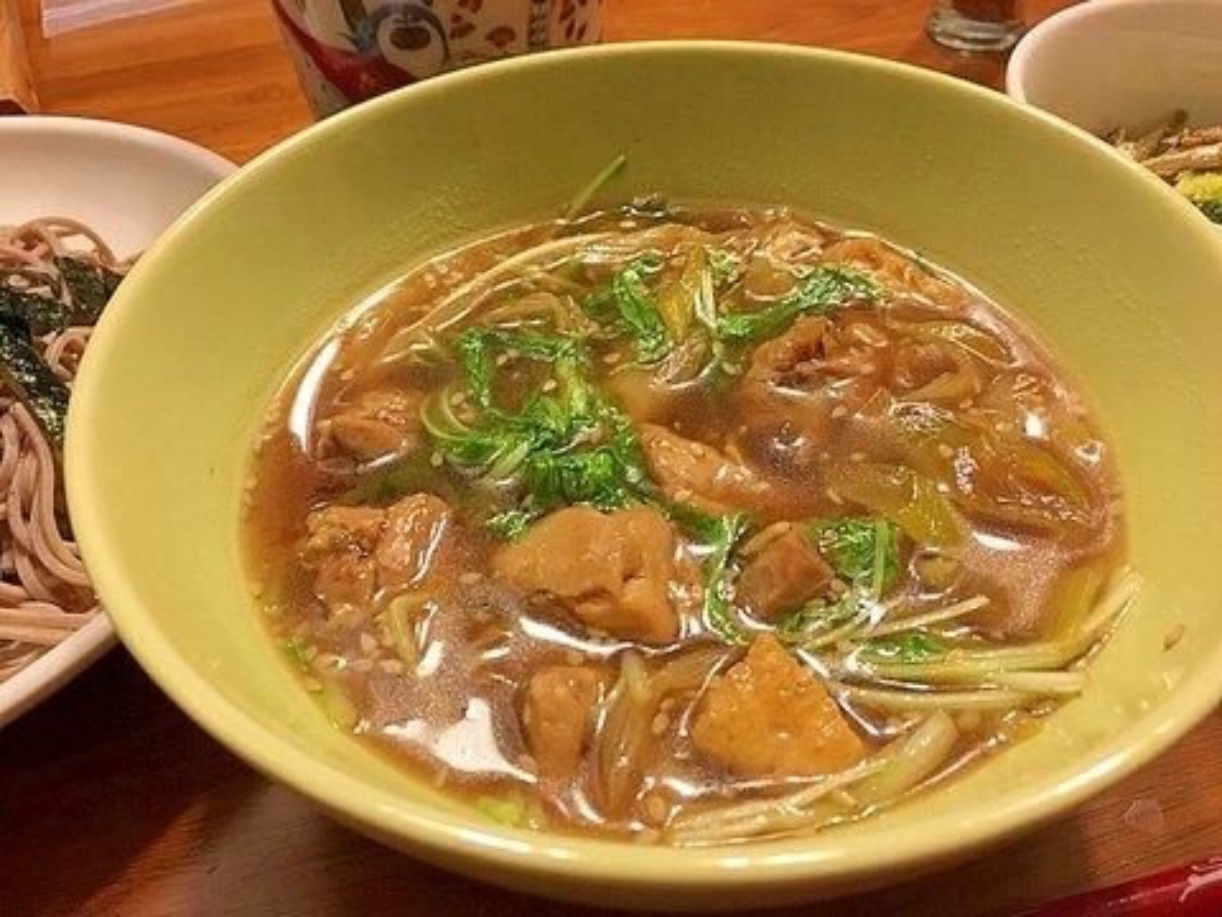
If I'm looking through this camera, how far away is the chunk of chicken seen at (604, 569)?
From where the picture was taken, the chunk of chicken seen at (604, 569) is about 29.9 centimetres away.
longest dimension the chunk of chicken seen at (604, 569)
The longest visible dimension of the chunk of chicken seen at (604, 569) is 2.9 centimetres.
